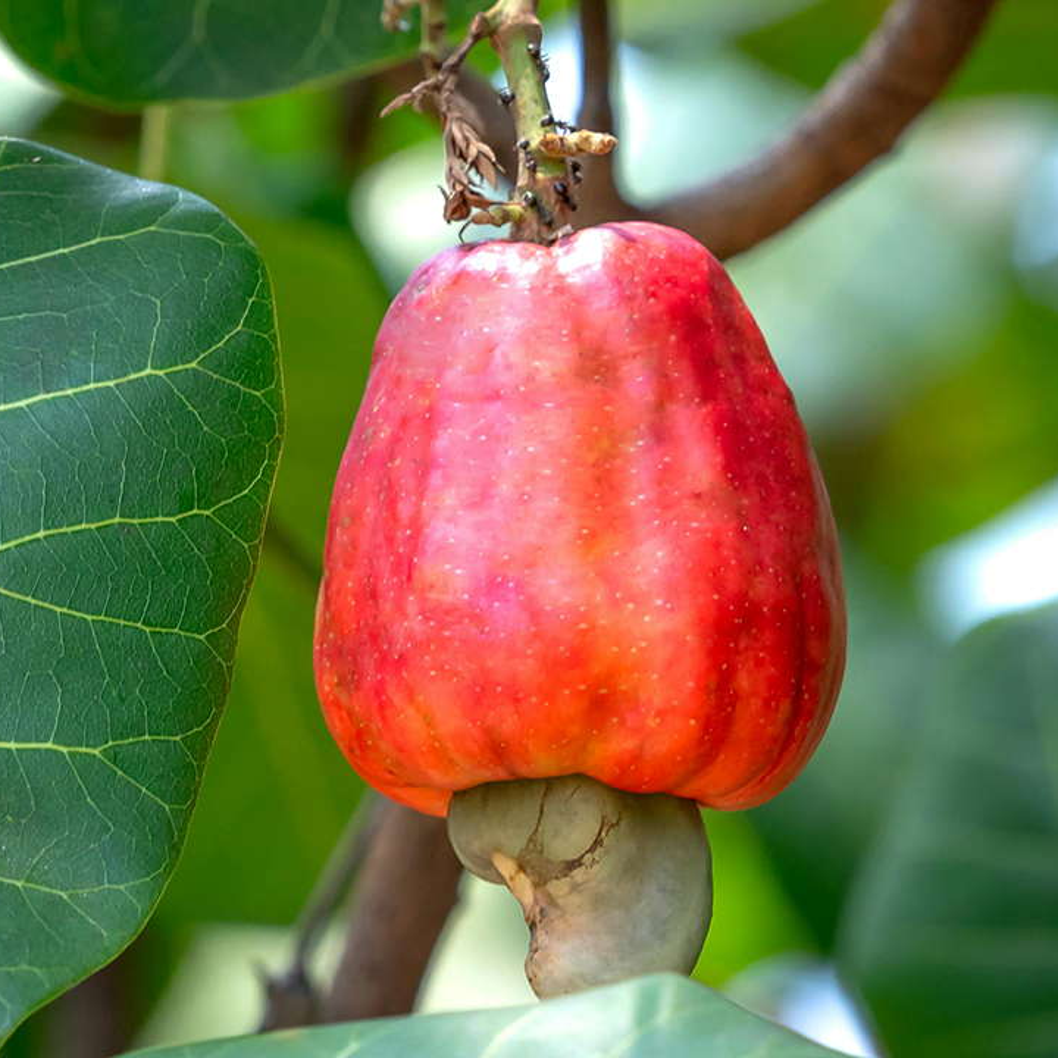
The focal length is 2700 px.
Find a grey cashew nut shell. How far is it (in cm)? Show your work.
Location: (592, 876)
Opposite edges: (451, 798), (703, 936)
Span in the image = √((703 − 451)² + (936 − 798)²) = 287 px
True span ≈ 3.4 cm
Depth = focal length × true span ÷ span in the image = 2700 × 3.4 ÷ 287 = 32.0 cm
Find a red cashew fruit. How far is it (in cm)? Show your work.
Location: (581, 578)
Opposite edges: (563, 240), (597, 979)
Span in the image = √((597 − 563)² + (979 − 240)²) = 740 px
True span ≈ 8.7 cm
Depth = focal length × true span ÷ span in the image = 2700 × 8.7 ÷ 740 = 31.7 cm
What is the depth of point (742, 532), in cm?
31.7
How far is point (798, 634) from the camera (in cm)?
32.0
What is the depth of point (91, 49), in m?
0.388
